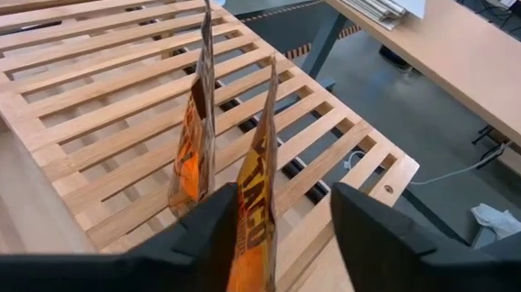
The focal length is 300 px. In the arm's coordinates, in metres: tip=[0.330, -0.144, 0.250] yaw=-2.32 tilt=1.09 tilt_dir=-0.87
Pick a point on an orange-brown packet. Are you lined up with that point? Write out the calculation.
Orange-brown packet: at (256, 188)
Where the gripper would land if lowered vertically: (241, 274)
Error right in the image ≈ -0.013 m (as if seen from straight overhead; perspective puts the point's pixel right of the landing spot)
Error up in the image ≈ 0.000 m
Image right, in the arm's axes = (cos(yaw), sin(yaw)) = (cos(-2.32), sin(-2.32)) = (-0.681, -0.732)
Image up, in the arm's axes = (-sin(yaw), cos(yaw)) = (0.732, -0.681)
Move = error right × image right + error up × image up = -0.013 × (-0.681, -0.732) + 0.000 × (0.732, -0.681) = (0.009, 0.010) m
Target = tip + move = (0.330, -0.144) + (0.009, 0.010) = (0.339, -0.134) m
Length of the move = √(0.009² + 0.010²) = 0.013 m
Lined up (within 0.02 m)? 0.013 < 0.02, so yes
